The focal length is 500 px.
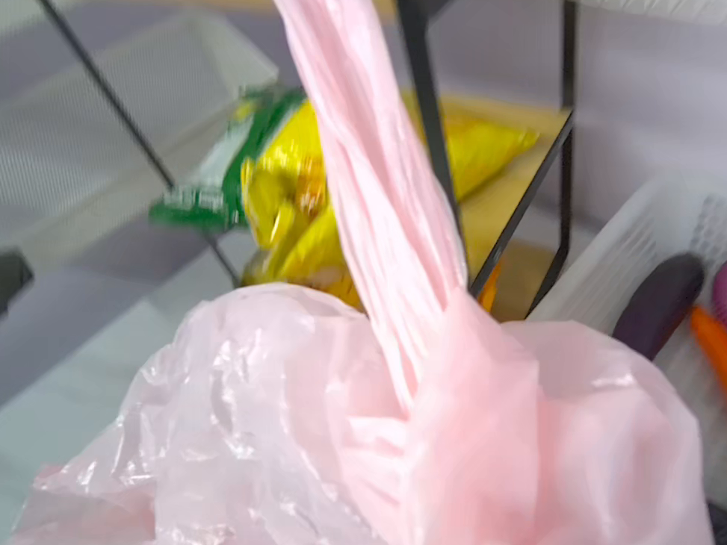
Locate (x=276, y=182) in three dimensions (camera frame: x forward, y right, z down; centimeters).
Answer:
(37.4, -5.4, -5.8)

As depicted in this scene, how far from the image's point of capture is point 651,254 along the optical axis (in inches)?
17.66

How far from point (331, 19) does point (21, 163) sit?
1.908 ft

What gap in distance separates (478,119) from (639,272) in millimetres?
224

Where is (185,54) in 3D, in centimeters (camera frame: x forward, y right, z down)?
(63.9, -18.8, -22.9)

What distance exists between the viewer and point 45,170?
599 millimetres

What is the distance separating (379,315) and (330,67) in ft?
0.150

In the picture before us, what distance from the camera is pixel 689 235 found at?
0.437 meters

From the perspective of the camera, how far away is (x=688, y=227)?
433mm

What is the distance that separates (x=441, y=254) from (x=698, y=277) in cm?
43.5

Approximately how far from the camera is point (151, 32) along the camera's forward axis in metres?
0.618

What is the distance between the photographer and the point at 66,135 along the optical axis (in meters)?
0.602

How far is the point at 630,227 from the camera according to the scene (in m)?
0.413

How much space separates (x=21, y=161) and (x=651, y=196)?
0.611 m

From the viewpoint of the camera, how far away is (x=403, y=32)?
215 millimetres

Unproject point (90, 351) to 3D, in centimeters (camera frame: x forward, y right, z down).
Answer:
(66.6, -30.0, 8.7)

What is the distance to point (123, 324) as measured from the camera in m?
0.681
